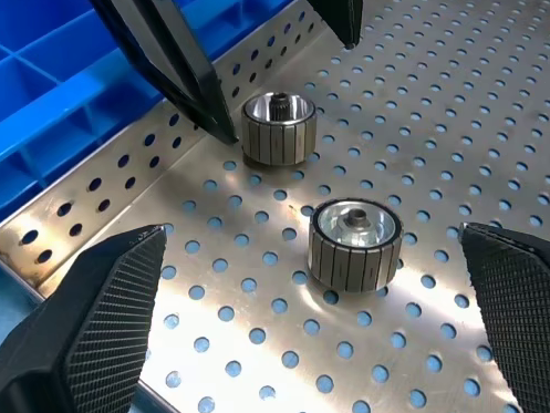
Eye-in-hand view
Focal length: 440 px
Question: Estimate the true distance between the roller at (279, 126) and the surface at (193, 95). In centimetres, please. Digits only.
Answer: 6.7

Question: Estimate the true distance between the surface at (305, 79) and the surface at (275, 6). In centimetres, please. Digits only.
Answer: 4.9

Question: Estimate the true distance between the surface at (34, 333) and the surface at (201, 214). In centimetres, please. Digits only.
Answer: 15.1

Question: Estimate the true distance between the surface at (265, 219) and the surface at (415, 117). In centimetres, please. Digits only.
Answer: 12.1

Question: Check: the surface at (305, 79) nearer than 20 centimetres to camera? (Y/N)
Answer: N

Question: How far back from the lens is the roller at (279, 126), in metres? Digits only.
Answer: 0.211

